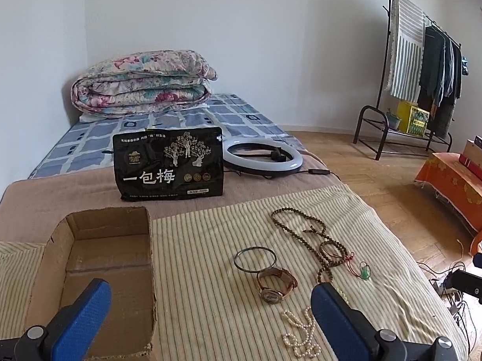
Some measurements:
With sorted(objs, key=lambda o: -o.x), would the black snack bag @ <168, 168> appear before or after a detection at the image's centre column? After
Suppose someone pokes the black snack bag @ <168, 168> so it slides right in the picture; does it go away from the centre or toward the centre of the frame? Toward the centre
